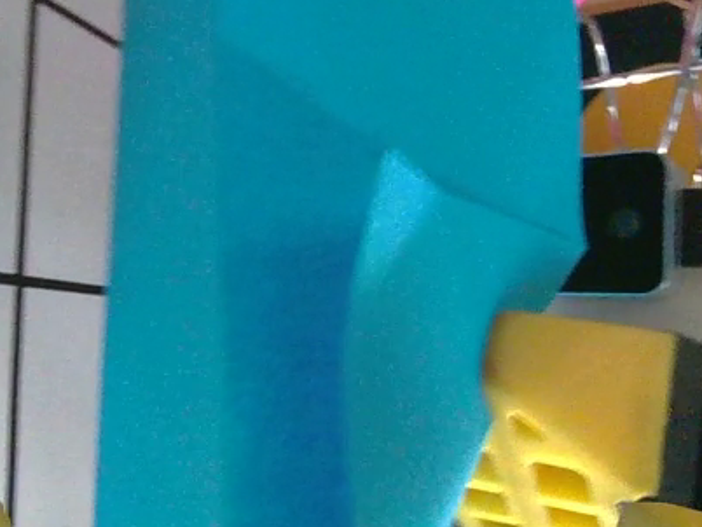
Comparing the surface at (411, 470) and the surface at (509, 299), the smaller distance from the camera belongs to the surface at (411, 470).
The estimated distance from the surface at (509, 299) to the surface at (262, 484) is 6.8 centimetres.
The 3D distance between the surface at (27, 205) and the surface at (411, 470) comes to 17.8 centimetres.
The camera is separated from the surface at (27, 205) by 22.6 centimetres.
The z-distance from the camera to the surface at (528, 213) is 13.6 centimetres.
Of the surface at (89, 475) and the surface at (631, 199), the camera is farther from the surface at (89, 475).
